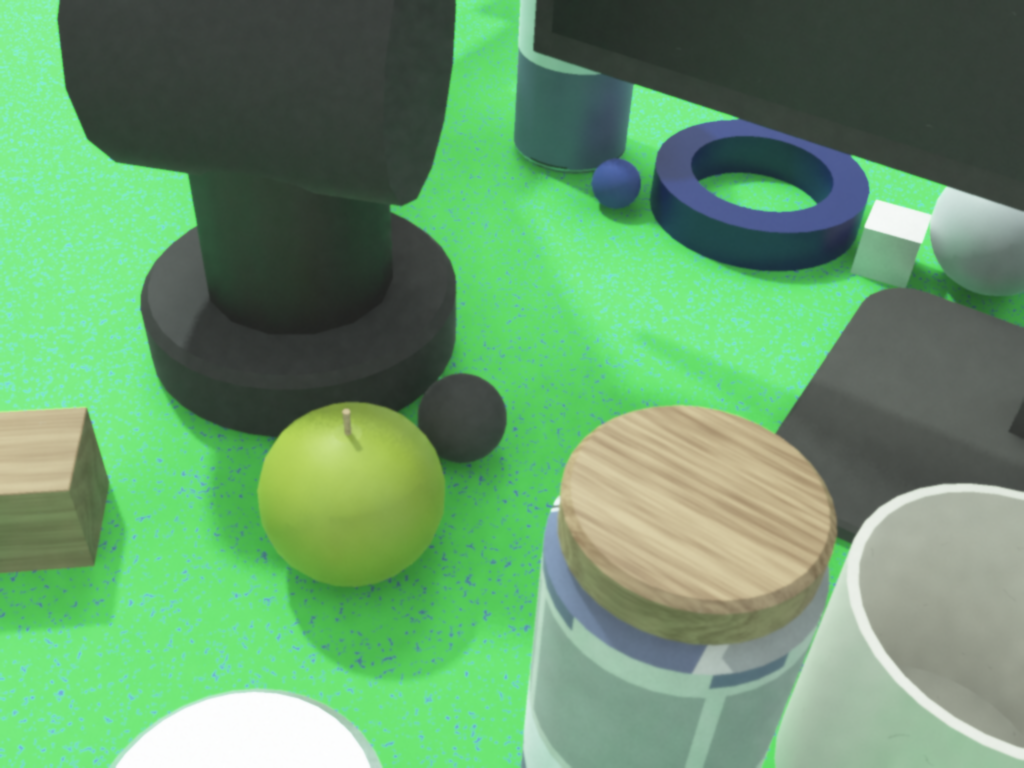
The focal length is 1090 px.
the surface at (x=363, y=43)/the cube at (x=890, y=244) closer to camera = surface at (x=363, y=43)
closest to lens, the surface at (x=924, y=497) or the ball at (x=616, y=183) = surface at (x=924, y=497)
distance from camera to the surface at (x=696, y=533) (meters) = 0.236
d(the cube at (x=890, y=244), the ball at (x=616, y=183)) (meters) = 0.142
